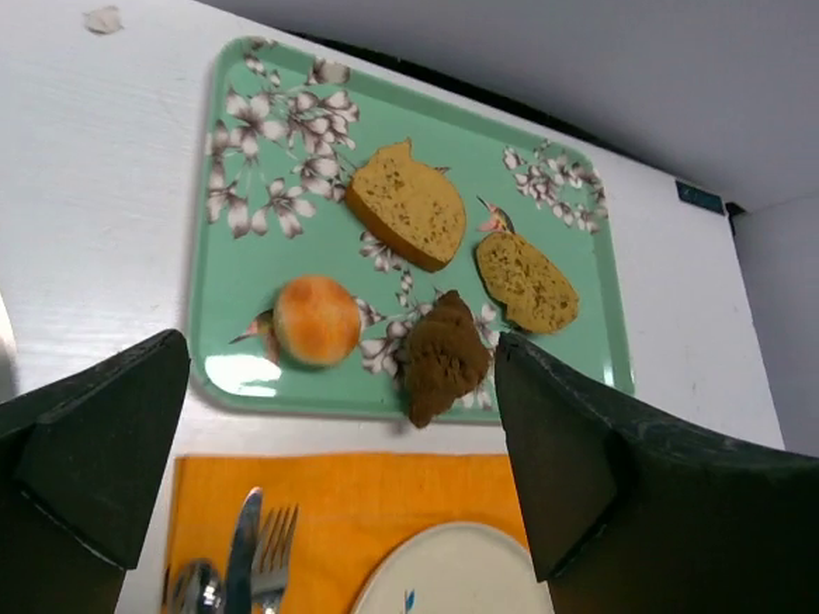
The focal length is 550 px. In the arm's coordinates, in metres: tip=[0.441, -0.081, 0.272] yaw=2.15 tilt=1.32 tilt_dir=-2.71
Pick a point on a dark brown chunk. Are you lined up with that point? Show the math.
Dark brown chunk: pixel (443, 357)
Spot straight below the gripper: (162, 440)
Error right in the image ≈ 0.185 m
Error up in the image ≈ 0.067 m
Image right, in the arm's axes = (cos(yaw), sin(yaw)) = (cos(2.15), sin(2.15)) = (-0.547, 0.837)
Image up, in the arm's axes = (-sin(yaw), cos(yaw)) = (-0.837, -0.547)
Move = error right · image right + error up · image up = 0.185 · (-0.547, 0.837) + 0.067 · (-0.837, -0.547) = (-0.157, 0.118) m
Goal = tip + move = (0.441, -0.081) + (-0.157, 0.118) = (0.284, 0.037) m
Length of the move = √((-0.157)² + 0.118²) = 0.196 m
Lined up (within 0.02 m)? 0.196 ≥ 0.02, so no
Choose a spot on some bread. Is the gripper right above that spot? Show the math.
Bread: pixel (316, 321)
Spot straight below the gripper: (162, 440)
Error right in the image ≈ 0.085 m
Error up in the image ≈ 0.082 m
Image right, in the arm's axes = (cos(yaw), sin(yaw)) = (cos(2.15), sin(2.15)) = (-0.547, 0.837)
Image up, in the arm's axes = (-sin(yaw), cos(yaw)) = (-0.837, -0.547)
Move = error right · image right + error up · image up = 0.085 · (-0.547, 0.837) + 0.082 · (-0.837, -0.547) = (-0.115, 0.026) m
Goal = tip + move = (0.441, -0.081) + (-0.115, 0.026) = (0.326, -0.055) m
Length of the move = √((-0.115)² + 0.026²) = 0.118 m
Lined up (within 0.02 m)? 0.118 ≥ 0.02, so no
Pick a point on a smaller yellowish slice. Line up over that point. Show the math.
Smaller yellowish slice: pixel (527, 281)
Spot straight below the gripper: (162, 440)
Error right in the image ≈ 0.295 m
Error up in the image ≈ 0.156 m
Image right, in the arm's axes = (cos(yaw), sin(yaw)) = (cos(2.15), sin(2.15)) = (-0.547, 0.837)
Image up, in the arm's axes = (-sin(yaw), cos(yaw)) = (-0.837, -0.547)
Move = error right · image right + error up · image up = 0.295 · (-0.547, 0.837) + 0.156 · (-0.837, -0.547) = (-0.292, 0.162) m
Goal = tip + move = (0.441, -0.081) + (-0.292, 0.162) = (0.149, 0.081) m
Length of the move = √((-0.292)² + 0.162²) = 0.334 m
Lined up already (within 0.02 m)? 0.334 ≥ 0.02, so no
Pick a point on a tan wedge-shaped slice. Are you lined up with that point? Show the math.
Tan wedge-shaped slice: pixel (408, 203)
Spot straight below the gripper: (162, 440)
Error right in the image ≈ 0.167 m
Error up in the image ≈ 0.202 m
Image right, in the arm's axes = (cos(yaw), sin(yaw)) = (cos(2.15), sin(2.15)) = (-0.547, 0.837)
Image up, in the arm's axes = (-sin(yaw), cos(yaw)) = (-0.837, -0.547)
Move = error right · image right + error up · image up = 0.167 · (-0.547, 0.837) + 0.202 · (-0.837, -0.547) = (-0.260, 0.029) m
Goal = tip + move = (0.441, -0.081) + (-0.260, 0.029) = (0.181, -0.052) m
Length of the move = √((-0.260)² + 0.029²) = 0.262 m
Lined up (within 0.02 m)? 0.262 ≥ 0.02, so no
